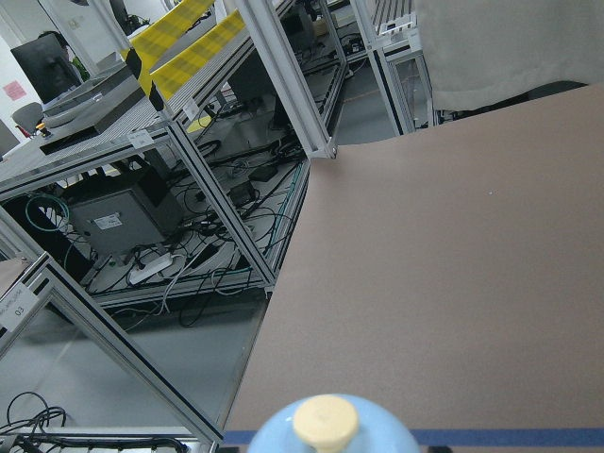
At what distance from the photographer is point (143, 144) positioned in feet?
4.600

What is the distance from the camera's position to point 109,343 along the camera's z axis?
973mm

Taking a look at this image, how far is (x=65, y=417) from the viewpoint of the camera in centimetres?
178.7

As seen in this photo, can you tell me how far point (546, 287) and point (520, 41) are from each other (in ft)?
2.896

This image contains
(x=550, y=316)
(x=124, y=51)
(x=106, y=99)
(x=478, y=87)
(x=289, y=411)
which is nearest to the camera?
(x=289, y=411)

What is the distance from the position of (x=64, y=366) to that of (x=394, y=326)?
2178mm

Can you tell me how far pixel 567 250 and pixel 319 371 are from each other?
21.2 centimetres

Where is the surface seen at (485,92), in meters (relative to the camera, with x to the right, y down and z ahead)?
(0.446, -0.332, 1.064)

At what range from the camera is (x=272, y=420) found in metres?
0.157

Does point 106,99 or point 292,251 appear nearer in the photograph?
point 292,251

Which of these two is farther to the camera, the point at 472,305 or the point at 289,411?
the point at 472,305

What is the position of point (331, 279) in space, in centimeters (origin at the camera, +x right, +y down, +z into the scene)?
(2.8, 4.9, 41.8)

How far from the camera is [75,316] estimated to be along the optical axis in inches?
36.19

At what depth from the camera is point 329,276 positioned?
42.1cm

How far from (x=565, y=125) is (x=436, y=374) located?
31.4cm

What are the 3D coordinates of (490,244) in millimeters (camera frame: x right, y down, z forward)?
(159, 14, 371)

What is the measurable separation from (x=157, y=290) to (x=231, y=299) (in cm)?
33.6

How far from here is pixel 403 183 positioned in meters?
0.493

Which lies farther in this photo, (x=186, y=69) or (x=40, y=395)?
(x=40, y=395)

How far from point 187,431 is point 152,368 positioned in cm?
23.8

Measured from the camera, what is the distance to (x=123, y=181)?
200.8 cm

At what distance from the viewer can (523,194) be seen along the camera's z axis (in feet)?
1.316

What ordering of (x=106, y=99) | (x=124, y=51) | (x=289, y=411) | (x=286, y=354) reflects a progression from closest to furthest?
(x=289, y=411), (x=286, y=354), (x=124, y=51), (x=106, y=99)
